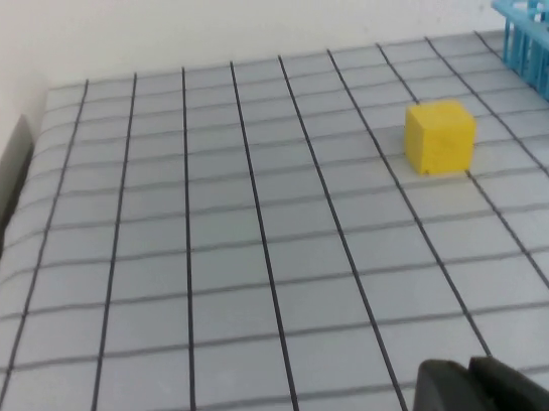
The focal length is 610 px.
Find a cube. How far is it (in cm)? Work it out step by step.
Position in the image: (438, 137)
Edges: (440, 100), (440, 173)
Apparent size = 173 - 100 = 73 px
Physical size ≈ 5.4 cm
Depth = focal length * physical size / apparent size = 610 * 5.4 / 73 = 45.1 cm
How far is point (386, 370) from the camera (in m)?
0.316
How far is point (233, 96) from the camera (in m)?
0.596
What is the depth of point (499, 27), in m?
0.657
